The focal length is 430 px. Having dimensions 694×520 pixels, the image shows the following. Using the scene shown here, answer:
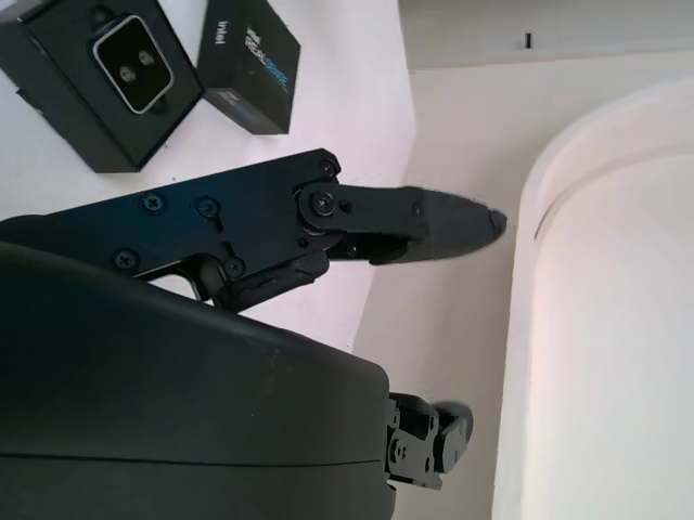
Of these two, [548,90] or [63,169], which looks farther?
[548,90]

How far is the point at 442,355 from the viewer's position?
72.0 cm

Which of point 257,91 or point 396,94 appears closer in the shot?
point 257,91

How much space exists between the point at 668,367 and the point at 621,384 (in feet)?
0.225

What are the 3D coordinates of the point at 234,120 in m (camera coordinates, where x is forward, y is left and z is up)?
(0.365, 0.104, 0.121)

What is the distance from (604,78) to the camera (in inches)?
37.82

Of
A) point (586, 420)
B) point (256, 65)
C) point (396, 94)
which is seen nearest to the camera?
point (256, 65)

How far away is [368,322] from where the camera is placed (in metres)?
0.789

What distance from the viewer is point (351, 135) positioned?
615 mm

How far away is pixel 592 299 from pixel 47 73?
716 millimetres

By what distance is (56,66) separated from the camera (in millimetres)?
203

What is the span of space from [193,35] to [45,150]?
0.146 meters

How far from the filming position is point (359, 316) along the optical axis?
769 millimetres

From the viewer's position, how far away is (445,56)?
119.3cm

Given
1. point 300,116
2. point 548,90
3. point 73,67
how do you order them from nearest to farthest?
point 73,67 → point 300,116 → point 548,90

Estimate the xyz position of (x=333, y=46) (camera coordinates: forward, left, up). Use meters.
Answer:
(0.530, 0.028, 0.269)

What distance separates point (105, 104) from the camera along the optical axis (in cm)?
21.8

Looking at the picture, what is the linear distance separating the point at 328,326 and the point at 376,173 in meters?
0.281

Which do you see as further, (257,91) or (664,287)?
(664,287)

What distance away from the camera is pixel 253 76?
0.329 metres

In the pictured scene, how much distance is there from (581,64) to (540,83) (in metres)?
0.105

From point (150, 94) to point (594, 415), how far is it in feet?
2.127

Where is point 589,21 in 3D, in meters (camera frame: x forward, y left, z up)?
(1.097, -0.607, 0.624)
